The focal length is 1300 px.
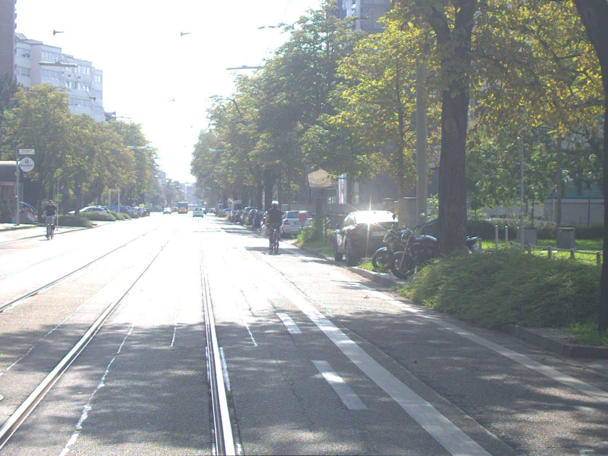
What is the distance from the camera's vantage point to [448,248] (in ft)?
91.3

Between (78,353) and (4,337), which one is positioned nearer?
(78,353)

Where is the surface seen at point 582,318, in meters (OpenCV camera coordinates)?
(3.60, 1.16, 16.92)

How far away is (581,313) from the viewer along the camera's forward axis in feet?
55.7

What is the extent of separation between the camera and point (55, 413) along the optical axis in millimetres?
9697

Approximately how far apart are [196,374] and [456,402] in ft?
8.83

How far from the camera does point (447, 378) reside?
1225cm

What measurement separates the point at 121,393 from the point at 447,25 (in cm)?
1638

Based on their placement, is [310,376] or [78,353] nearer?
[310,376]

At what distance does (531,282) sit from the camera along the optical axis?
18834 millimetres

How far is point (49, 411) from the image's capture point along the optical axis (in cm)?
976

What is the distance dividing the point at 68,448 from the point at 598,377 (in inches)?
261

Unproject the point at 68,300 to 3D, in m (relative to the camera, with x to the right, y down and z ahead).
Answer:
(-3.81, 1.17, 21.04)

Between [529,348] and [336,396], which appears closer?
[336,396]

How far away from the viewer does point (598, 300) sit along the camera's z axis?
17.1 meters

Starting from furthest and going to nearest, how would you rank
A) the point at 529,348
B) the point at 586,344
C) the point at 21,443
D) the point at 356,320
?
1. the point at 356,320
2. the point at 529,348
3. the point at 586,344
4. the point at 21,443

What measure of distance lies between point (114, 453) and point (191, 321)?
31.5ft

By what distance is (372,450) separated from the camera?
8.26 m

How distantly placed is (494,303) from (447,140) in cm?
1398

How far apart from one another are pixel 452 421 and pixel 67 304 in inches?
454

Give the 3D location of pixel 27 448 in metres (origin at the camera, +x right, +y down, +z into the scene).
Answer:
(-1.74, 1.38, 8.14)

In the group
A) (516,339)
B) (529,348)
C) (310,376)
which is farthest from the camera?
(516,339)

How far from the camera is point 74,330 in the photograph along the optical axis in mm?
16179
